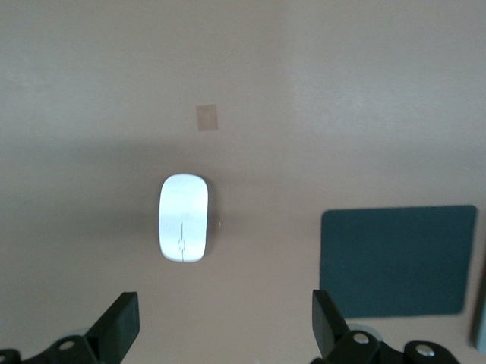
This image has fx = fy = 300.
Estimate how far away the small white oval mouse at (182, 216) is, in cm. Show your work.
Physical span ≈ 11.5 cm
Edges: (180, 261), (185, 174)
Span in pixels = sqrt((185 - 180)^2 + (261 - 174)^2) = 87 px
Distance from the camera = focal length * physical span / span in pixels = 300 * 11.5 / 87 = 39.7 cm
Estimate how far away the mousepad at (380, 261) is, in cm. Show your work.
Physical span ≈ 20.7 cm
Edges: (320, 264), (469, 259)
Span in pixels = sqrt((469 - 320)^2 + (264 - 259)^2) = 149 px
Distance from the camera = focal length * physical span / span in pixels = 300 * 20.7 / 149 = 41.7 cm
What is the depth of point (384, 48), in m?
0.340
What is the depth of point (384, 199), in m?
0.381
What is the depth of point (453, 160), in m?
0.371
